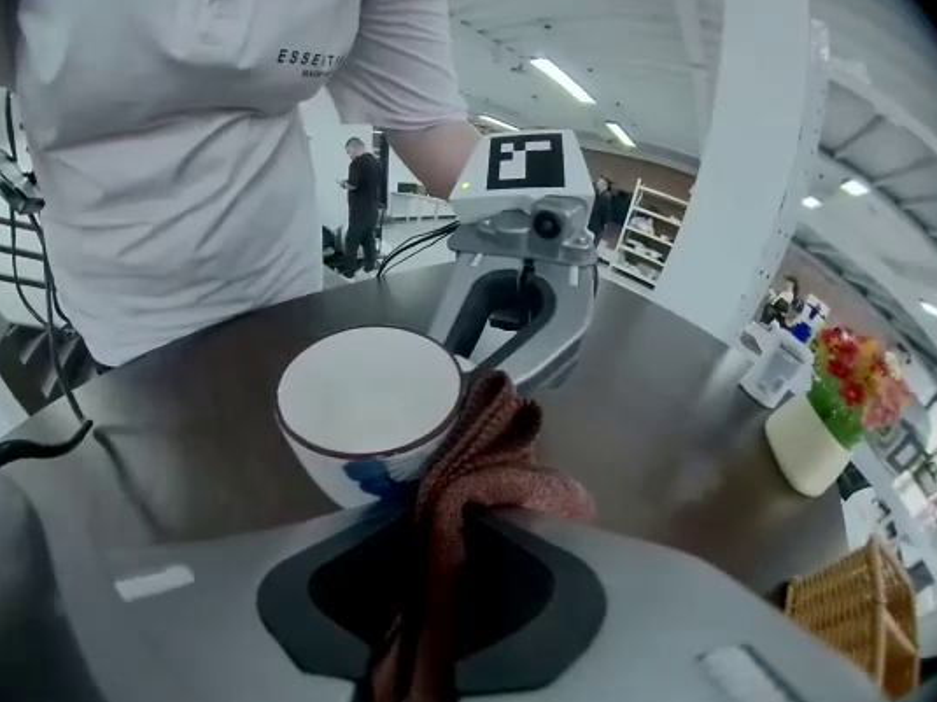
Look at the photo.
Question: narrower than 10 centimeters, the white mug at (366, 405)? (Y/N)
Answer: Y

Question: How far into the scene is the white mug at (366, 405), counting from the camera? Tell me briefly.
Answer: Somewhere near 8.4 centimeters.

Question: Depth estimate for the brown cloth at (487, 463), please. Tell me briefly.
Answer: 7.8 centimeters from the camera.

